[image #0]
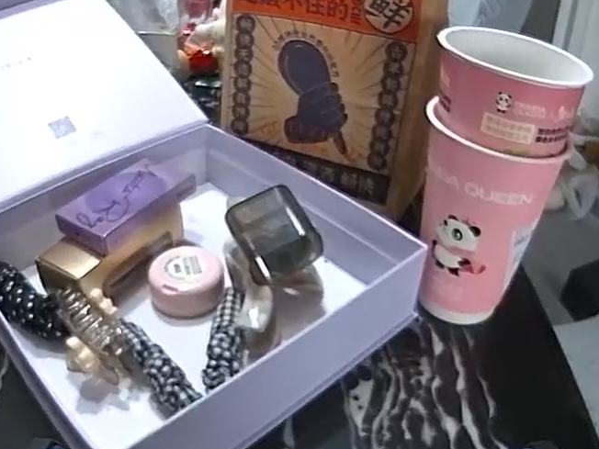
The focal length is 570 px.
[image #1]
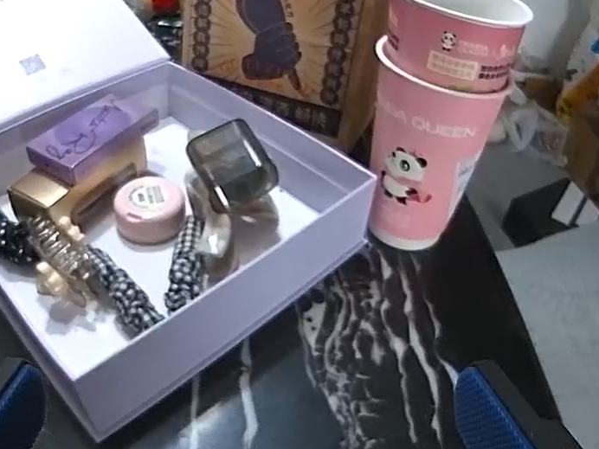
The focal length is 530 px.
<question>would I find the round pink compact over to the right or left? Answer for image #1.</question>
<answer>left</answer>
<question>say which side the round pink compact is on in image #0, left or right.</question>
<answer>left</answer>
